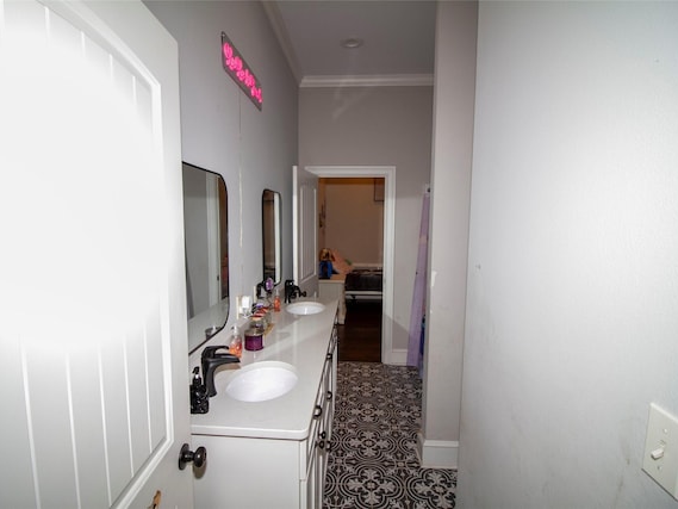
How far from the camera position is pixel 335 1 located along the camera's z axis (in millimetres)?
2377

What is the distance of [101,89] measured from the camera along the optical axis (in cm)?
62

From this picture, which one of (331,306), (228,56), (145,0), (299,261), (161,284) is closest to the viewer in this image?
(161,284)

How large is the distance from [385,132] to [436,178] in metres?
1.92

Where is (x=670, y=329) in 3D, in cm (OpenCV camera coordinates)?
(50, 11, 51)

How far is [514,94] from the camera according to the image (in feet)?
3.15

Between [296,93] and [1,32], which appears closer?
[1,32]

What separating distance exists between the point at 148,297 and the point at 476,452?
3.87 feet

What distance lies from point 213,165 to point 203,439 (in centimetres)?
117

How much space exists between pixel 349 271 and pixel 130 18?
225 inches

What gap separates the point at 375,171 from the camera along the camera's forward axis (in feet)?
12.4

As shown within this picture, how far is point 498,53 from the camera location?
3.50ft

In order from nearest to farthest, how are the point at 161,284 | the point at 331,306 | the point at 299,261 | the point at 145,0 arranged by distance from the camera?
the point at 161,284 < the point at 145,0 < the point at 331,306 < the point at 299,261

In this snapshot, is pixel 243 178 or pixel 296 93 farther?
pixel 296 93

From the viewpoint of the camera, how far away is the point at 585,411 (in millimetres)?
680

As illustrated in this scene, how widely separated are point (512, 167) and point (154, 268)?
985 millimetres

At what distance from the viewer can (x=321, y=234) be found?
6.70 m

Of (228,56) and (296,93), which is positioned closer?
(228,56)

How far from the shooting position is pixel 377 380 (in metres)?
3.41

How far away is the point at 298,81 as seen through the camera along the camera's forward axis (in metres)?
3.62

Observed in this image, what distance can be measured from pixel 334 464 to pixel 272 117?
100 inches

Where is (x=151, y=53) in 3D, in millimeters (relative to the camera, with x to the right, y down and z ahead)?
(-426, -459, 772)

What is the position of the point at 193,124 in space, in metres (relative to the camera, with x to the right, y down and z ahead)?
(-0.61, -0.54, 1.41)
